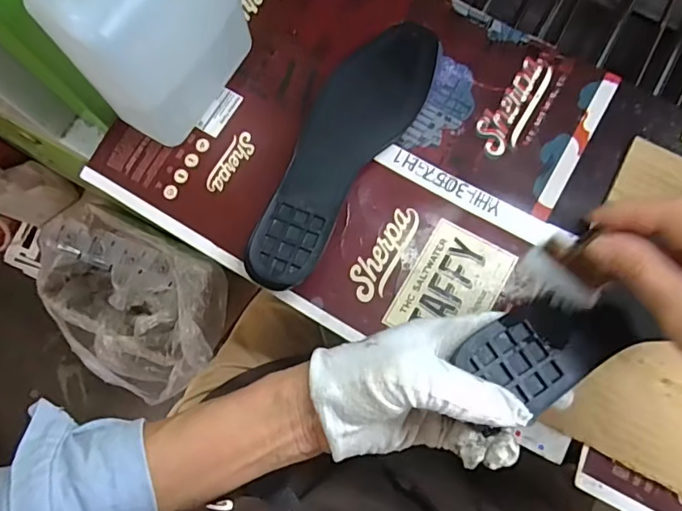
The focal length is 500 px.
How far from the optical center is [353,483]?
357 millimetres

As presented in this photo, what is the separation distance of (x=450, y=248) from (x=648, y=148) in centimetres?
19.4

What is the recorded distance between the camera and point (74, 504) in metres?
0.264

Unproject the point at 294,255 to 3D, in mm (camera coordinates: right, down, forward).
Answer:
(-36, 0, 389)

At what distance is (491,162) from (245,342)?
1.070 feet

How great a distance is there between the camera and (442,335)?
0.953 ft

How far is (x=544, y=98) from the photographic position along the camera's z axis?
46.0 centimetres

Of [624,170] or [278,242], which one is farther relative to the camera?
[624,170]

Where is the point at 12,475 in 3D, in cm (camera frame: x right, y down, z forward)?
(-17.7, 11.8, 27.2)

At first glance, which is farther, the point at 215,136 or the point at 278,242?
the point at 215,136

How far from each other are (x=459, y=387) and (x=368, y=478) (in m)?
0.150

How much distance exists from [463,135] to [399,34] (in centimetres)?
10.9

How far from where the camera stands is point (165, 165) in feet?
1.467

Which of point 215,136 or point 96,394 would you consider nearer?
point 215,136

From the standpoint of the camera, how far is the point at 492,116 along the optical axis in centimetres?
45.9

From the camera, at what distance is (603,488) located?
14.93 inches

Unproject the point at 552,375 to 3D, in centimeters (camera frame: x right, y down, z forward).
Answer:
(12.0, 6.9, 28.8)

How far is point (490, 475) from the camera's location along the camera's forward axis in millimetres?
469

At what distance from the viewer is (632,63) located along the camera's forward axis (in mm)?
787

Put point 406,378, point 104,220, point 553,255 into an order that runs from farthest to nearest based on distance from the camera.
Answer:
point 104,220 → point 553,255 → point 406,378

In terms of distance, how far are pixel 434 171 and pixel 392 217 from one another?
0.189ft

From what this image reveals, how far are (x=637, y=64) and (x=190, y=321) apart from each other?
34.60 inches

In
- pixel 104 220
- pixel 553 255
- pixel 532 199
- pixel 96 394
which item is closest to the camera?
pixel 553 255
